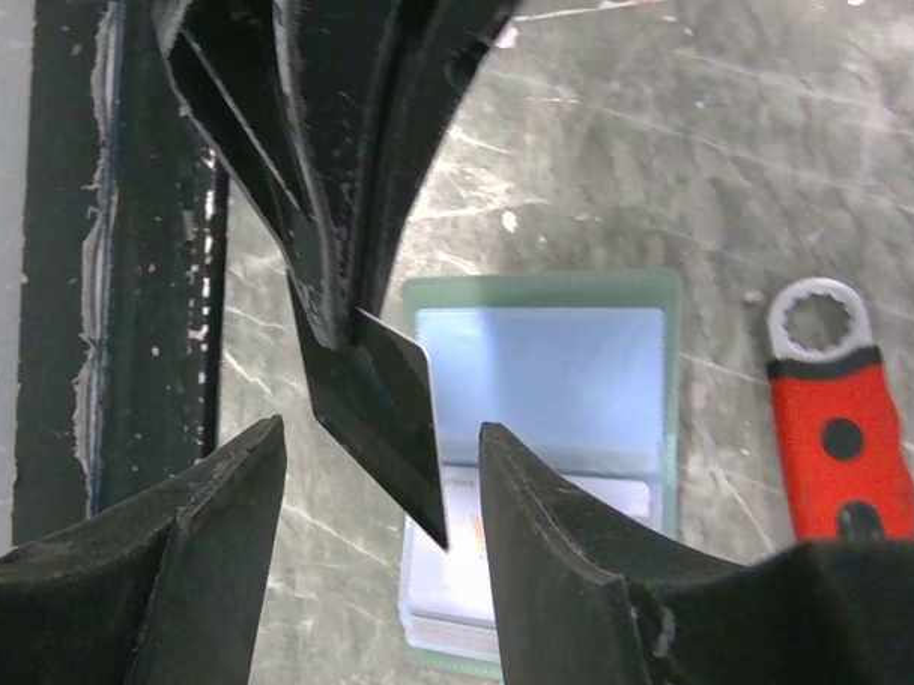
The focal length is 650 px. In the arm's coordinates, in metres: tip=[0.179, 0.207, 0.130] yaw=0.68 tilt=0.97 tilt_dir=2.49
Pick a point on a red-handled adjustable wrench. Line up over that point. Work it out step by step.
Red-handled adjustable wrench: at (848, 481)
Where the gripper would land: (392, 436)
Gap right in the picture: about 0.123 m
Gap up in the picture: about -0.018 m
Picture right, in the arm's axes = (cos(yaw), sin(yaw)) = (cos(0.68), sin(0.68)) = (0.778, 0.629)
Picture up, in the arm's axes = (-sin(yaw), cos(yaw)) = (-0.629, 0.778)
Move = gap right * picture right + gap up * picture up = 0.123 * (0.778, 0.629) + (-0.018) * (-0.629, 0.778) = (0.107, 0.063) m
Goal = tip + move = (0.179, 0.207) + (0.107, 0.063) = (0.286, 0.270) m
Distance to move = sqrt(0.107^2 + 0.063^2) = 0.124 m
Already lined up (within 0.02 m)? 0.124 >= 0.02, so no
